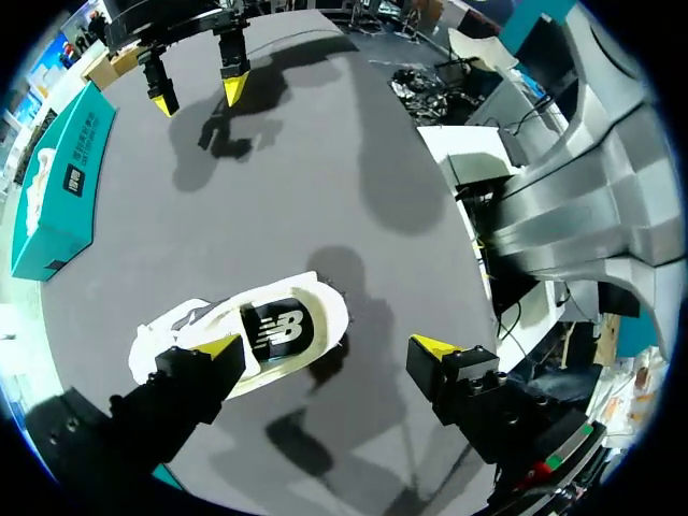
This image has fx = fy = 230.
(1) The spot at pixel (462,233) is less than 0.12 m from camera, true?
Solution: No.
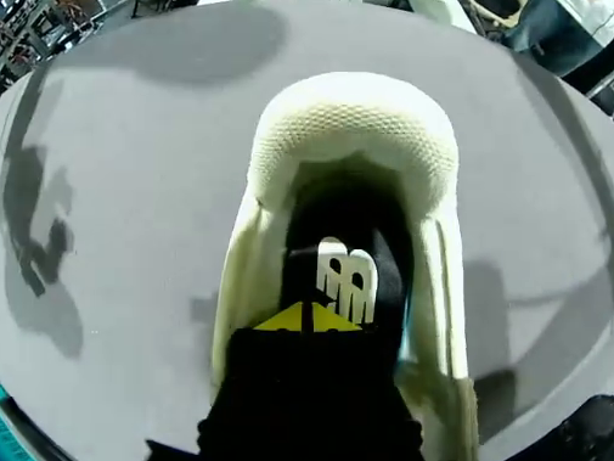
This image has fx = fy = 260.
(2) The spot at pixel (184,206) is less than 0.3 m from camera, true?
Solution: Yes.
